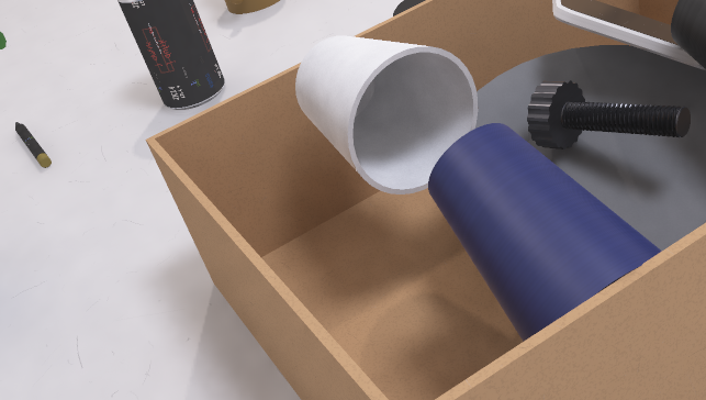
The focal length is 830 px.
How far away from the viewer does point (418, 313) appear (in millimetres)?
495

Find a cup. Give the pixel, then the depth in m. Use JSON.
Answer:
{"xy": [390, 108], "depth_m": 0.513}

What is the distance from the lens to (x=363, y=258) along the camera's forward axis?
0.55 metres

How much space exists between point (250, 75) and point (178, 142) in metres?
0.35

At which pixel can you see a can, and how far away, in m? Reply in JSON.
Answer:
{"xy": [171, 39], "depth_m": 0.781}

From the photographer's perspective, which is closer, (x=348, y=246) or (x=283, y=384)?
(x=283, y=384)

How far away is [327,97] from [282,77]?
9.4 centimetres

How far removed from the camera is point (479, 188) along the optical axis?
35.2 centimetres

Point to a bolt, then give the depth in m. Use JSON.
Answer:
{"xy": [571, 115], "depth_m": 0.461}

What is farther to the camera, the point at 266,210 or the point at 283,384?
the point at 266,210

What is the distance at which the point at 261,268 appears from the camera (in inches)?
14.67

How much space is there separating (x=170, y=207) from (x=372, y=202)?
0.18 m

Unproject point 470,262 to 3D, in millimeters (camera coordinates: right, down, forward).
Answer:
(73, 39, 521)

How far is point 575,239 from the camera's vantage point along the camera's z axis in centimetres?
32.2

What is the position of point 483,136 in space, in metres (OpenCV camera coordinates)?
(0.057, -0.028, 0.365)

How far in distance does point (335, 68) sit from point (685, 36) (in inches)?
7.25

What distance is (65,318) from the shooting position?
1.942 feet

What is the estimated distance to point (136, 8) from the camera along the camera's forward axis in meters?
0.76

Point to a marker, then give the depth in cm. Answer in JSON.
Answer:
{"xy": [33, 145], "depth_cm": 82.7}

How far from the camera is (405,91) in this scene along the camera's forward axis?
1.650ft
